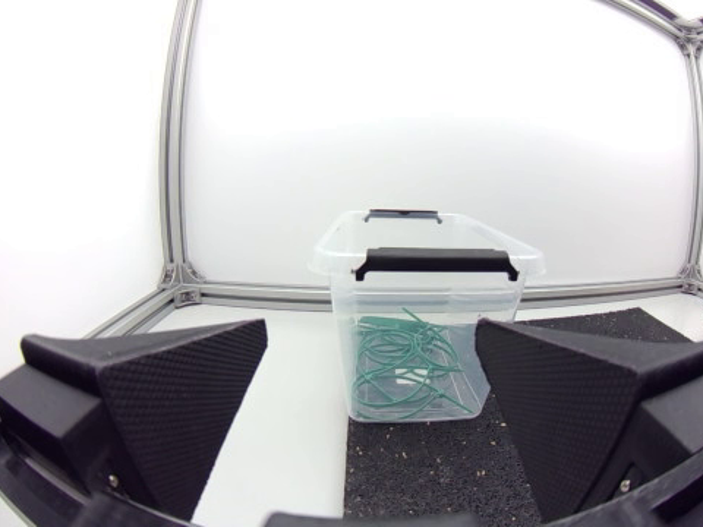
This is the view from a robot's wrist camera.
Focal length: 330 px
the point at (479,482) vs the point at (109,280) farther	the point at (109,280)
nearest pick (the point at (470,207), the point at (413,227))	the point at (413,227)
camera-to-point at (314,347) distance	48 cm
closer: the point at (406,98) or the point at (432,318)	the point at (432,318)
